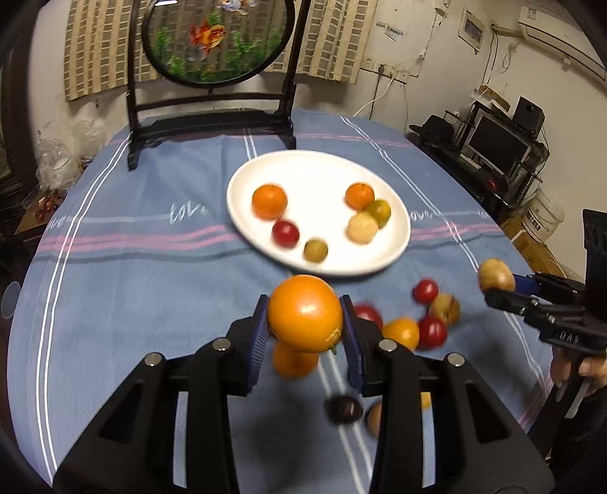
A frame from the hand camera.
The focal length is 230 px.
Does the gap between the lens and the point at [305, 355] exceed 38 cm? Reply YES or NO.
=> NO
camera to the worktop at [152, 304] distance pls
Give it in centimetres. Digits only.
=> 19.0
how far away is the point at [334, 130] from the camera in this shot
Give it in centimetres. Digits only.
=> 56.6
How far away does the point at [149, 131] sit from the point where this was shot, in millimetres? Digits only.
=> 371
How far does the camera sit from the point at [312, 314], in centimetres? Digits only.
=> 9.9
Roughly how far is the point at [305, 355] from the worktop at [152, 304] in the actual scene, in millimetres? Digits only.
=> 157
